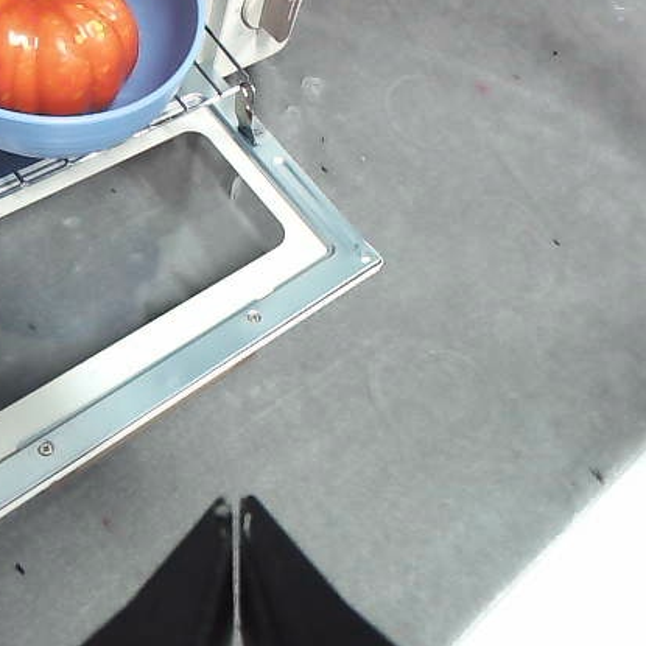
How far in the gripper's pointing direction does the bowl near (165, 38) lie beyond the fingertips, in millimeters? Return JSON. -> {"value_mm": 251}
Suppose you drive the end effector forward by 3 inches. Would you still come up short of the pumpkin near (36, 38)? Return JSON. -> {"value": true}
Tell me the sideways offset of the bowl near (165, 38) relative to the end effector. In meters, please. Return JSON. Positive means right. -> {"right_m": -0.034}
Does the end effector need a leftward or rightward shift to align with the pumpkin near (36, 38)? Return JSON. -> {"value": "left"}
